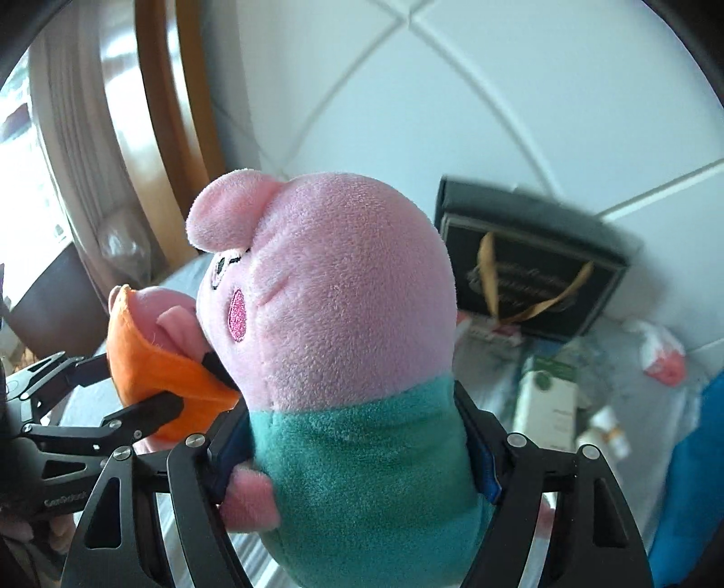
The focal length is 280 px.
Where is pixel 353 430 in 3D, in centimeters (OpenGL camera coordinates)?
(-0.1, -3.5, -7.4)

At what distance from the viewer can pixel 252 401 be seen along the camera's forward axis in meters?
0.089

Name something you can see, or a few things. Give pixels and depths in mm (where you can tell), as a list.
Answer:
- teal shirt (369, 475): 72 mm
- crumpled wrapper (661, 353)
- orange-dress pig (154, 353)
- dark open box (534, 267): 298 mm

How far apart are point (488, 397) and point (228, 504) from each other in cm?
34.6

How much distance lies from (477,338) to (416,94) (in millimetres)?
390

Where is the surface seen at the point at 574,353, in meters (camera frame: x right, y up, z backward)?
(0.314, -0.067, -0.308)

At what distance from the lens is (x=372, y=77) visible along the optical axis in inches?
13.33

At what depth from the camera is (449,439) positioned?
0.277 feet

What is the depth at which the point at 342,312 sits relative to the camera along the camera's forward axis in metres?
0.077

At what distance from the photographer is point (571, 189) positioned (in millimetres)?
309

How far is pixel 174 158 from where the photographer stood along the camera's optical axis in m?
0.494

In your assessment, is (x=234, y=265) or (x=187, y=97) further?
(x=187, y=97)

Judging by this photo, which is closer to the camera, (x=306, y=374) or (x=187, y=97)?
(x=306, y=374)

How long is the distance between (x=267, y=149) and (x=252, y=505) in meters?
0.641

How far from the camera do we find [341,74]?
1.159 ft

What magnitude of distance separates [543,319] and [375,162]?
1.261ft

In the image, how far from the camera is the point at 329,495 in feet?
0.231

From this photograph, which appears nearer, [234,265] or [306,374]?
[306,374]
